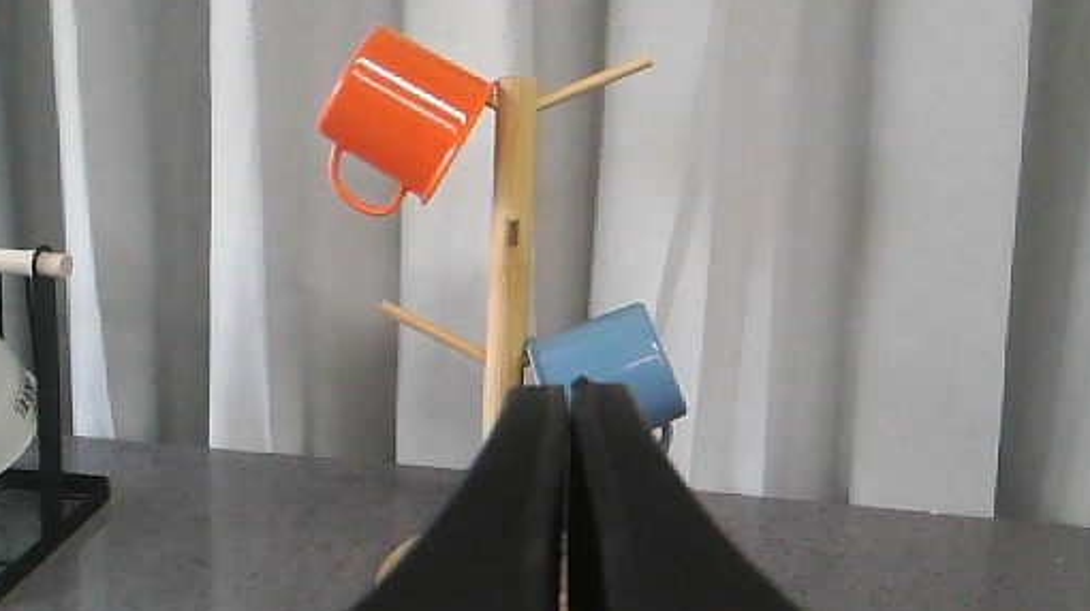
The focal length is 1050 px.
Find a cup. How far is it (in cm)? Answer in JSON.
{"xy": [402, 112], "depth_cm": 49.7}
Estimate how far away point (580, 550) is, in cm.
9.0
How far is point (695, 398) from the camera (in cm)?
70.5
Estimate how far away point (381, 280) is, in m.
0.75
